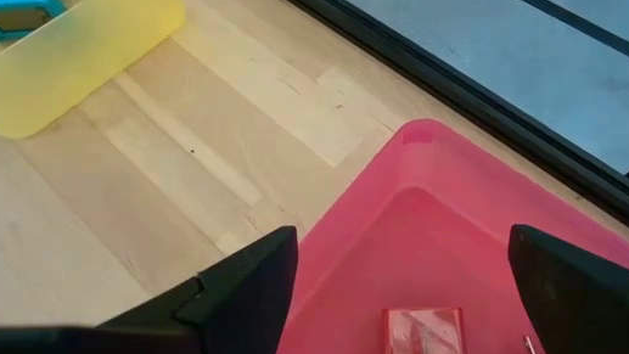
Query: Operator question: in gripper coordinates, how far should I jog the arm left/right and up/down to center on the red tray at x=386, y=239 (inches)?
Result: 0.1 inches to the left; 3.0 inches down
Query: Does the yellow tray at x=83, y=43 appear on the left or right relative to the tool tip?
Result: left
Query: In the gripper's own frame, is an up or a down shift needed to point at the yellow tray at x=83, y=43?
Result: up
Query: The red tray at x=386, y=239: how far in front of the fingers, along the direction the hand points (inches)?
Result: approximately 5.5 inches
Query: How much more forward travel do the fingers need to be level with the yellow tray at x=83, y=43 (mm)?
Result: approximately 199 millimetres
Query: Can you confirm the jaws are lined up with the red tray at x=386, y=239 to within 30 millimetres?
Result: no
